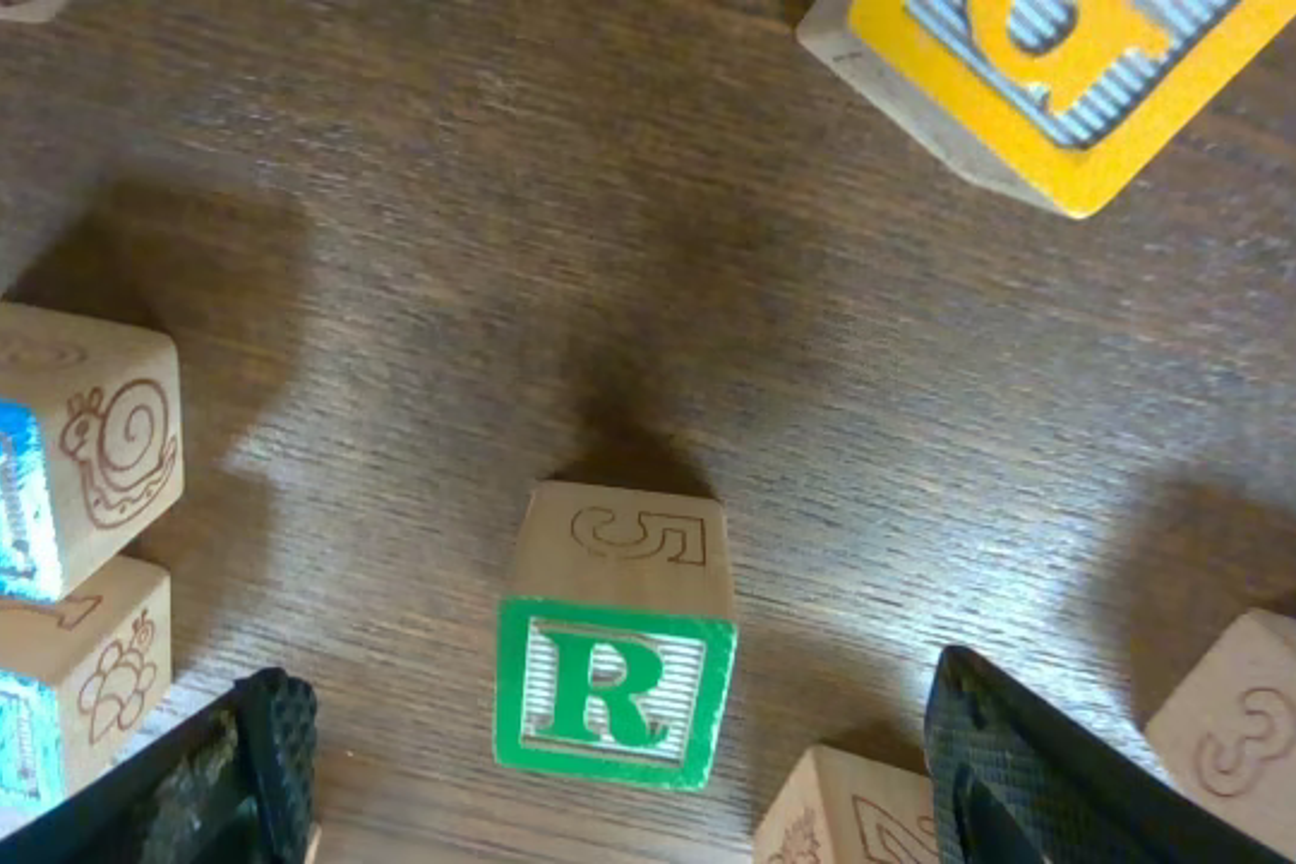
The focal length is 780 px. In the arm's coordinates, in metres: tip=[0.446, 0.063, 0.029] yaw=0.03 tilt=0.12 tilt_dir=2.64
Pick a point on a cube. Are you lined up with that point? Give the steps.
Cube: pixel (618, 634)
Where the gripper would land: (590, 677)
Offset right in the image ~ 0.003 m
Offset up in the image ~ 0.007 m
Image right, in the arm's axes = (cos(yaw), sin(yaw)) = (cos(0.03), sin(0.03)) = (1.000, 0.030)
Image up, in the arm's axes = (-sin(yaw), cos(yaw)) = (-0.030, 1.000)
Move = offset right * image right + offset up * image up = 0.003 * (1.000, 0.030) + 0.007 * (-0.030, 1.000) = (0.003, 0.007) m
New position = tip + move = (0.446, 0.063) + (0.003, 0.007) = (0.449, 0.070) m
Length of the move = sqrt(0.003**2 + 0.007**2) = 0.008 m
Lined up (within 0.02 m)? 0.008 < 0.02, so yes
